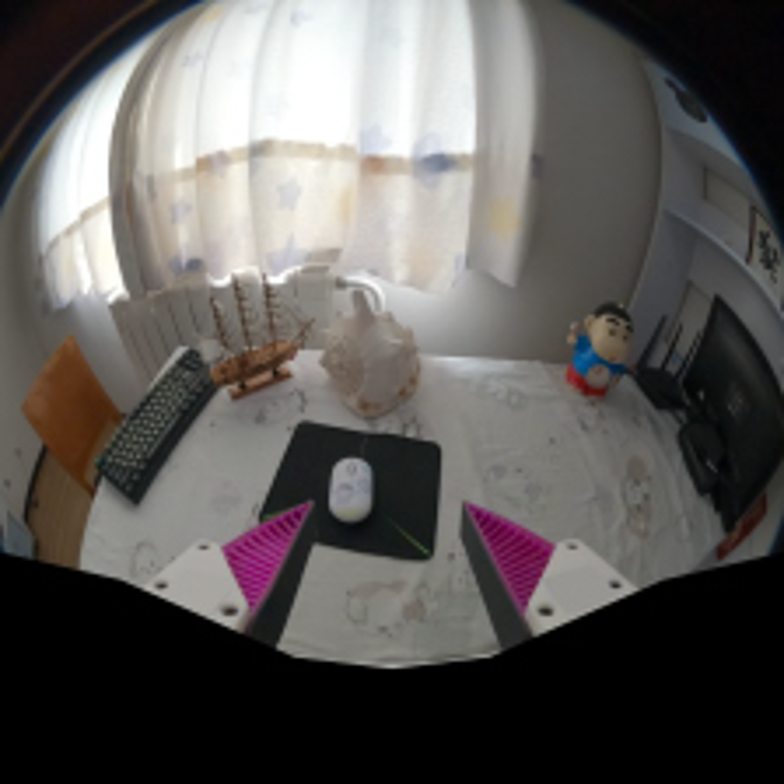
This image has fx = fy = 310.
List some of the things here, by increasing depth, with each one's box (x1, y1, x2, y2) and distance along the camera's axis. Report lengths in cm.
- black keyboard: [94, 350, 217, 504]; 39.5 cm
- black mouse pad: [259, 420, 441, 560]; 40.1 cm
- white computer mouse: [329, 458, 374, 525]; 40.2 cm
- large seashell: [322, 290, 420, 420]; 50.3 cm
- cartoon boy figurine: [567, 304, 634, 396]; 52.1 cm
- wooden model ship: [210, 276, 312, 399]; 52.3 cm
- white radiator: [108, 262, 385, 385]; 74.4 cm

